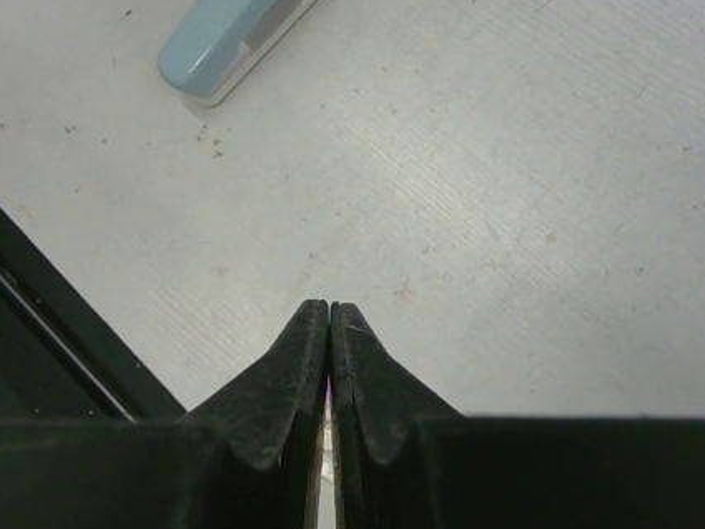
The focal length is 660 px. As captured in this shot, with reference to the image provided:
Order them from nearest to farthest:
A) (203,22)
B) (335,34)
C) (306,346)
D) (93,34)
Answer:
(306,346)
(203,22)
(335,34)
(93,34)

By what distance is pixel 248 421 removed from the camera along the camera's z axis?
0.261 ft

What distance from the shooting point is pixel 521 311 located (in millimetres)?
321

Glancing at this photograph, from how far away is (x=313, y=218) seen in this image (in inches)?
13.80

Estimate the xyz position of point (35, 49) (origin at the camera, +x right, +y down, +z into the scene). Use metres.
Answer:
(-0.202, -0.137, 0.405)

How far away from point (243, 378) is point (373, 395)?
0.066 ft

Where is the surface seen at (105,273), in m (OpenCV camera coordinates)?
(-0.142, 0.005, 0.374)

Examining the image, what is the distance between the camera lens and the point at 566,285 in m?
0.319

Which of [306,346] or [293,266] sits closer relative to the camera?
[306,346]

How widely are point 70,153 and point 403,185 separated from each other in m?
0.204

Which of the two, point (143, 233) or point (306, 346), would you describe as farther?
point (143, 233)

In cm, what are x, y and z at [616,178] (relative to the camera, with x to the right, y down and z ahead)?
(12.9, -4.2, 31.9)

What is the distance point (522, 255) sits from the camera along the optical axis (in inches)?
12.78

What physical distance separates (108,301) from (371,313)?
152mm

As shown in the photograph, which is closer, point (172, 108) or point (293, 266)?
point (293, 266)

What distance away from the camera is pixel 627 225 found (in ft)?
1.036

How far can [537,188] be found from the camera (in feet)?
1.073

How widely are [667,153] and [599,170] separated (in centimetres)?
3.2

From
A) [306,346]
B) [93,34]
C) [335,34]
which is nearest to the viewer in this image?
[306,346]

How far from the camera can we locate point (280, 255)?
1.155ft

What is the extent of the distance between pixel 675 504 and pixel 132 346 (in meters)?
0.361

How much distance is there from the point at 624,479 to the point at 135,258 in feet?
1.199

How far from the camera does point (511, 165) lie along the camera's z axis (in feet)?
1.086
